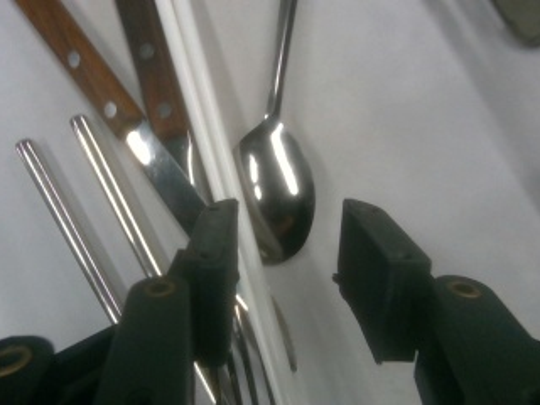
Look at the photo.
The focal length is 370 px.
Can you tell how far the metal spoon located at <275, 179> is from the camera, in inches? Approximately 5.4 in.
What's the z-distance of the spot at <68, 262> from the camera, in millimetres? 142 mm.
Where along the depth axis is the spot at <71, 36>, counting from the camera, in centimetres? It's 14.7 cm away.
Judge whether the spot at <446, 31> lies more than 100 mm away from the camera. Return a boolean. true
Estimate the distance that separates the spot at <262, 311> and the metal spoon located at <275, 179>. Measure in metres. Somewhere around 0.047 m.
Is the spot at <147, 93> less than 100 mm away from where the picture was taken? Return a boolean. false
